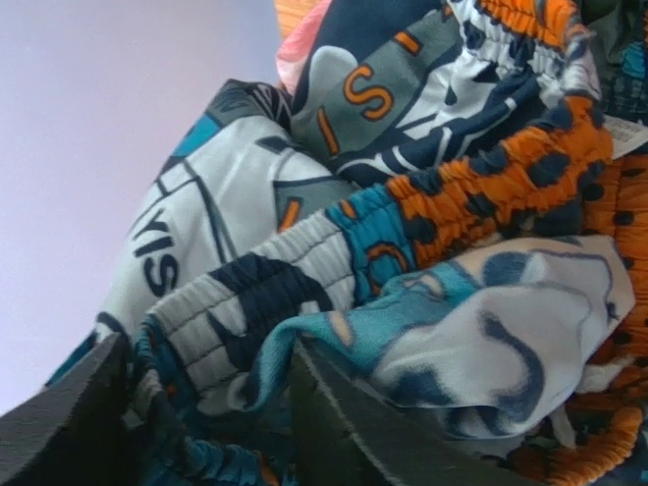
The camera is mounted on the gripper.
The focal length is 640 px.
Q1. Please verify whether the lens is less than 4 centimetres from the spot at 67,474.
A1. no

Q2. Please verify whether the lens is less than 8 centimetres from the spot at 582,96.
A2. no

Q3. Please verify whether the lens is less than 35 centimetres from the spot at 560,67.
A3. yes

Q4. Please verify whether the lens is less than 36 centimetres from the spot at 625,278.
A4. yes

